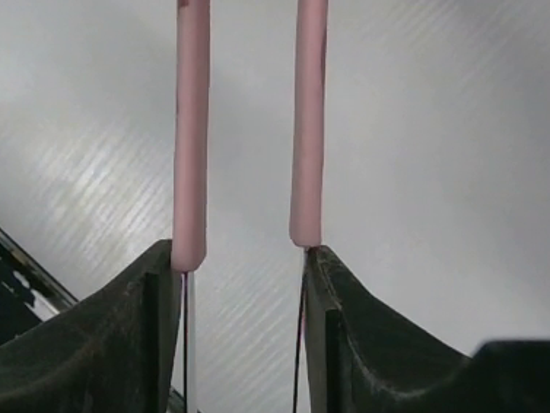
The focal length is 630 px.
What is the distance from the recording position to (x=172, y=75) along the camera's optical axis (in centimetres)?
31.2

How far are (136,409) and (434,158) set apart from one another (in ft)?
0.78

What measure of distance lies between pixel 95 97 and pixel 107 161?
0.108ft

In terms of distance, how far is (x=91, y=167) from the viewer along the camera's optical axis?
0.32m

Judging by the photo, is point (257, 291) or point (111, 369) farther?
point (257, 291)

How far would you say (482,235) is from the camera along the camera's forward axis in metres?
0.31

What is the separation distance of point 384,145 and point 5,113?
0.19 meters

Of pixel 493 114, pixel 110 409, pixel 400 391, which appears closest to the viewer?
pixel 400 391

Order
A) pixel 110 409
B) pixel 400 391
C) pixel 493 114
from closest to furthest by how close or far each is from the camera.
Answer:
1. pixel 400 391
2. pixel 110 409
3. pixel 493 114

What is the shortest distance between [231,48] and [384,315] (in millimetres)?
234

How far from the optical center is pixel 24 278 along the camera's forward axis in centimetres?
33.0

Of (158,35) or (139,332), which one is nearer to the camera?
(139,332)

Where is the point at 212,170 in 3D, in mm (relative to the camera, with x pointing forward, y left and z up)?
(315, 31, 18)

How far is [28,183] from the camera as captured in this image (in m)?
0.33

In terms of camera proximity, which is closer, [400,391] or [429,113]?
[400,391]

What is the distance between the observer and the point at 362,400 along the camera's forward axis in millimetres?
58

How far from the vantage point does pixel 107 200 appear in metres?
0.32

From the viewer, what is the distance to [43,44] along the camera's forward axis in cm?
31.7

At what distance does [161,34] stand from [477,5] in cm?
15.3

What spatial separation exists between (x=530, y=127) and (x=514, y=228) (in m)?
0.05

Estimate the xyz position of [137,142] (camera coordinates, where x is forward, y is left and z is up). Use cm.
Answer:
(31.8, 6.9, 3.3)

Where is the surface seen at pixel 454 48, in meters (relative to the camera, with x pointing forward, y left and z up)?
(0.298, -0.085, 0.075)

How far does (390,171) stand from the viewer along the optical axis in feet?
1.01
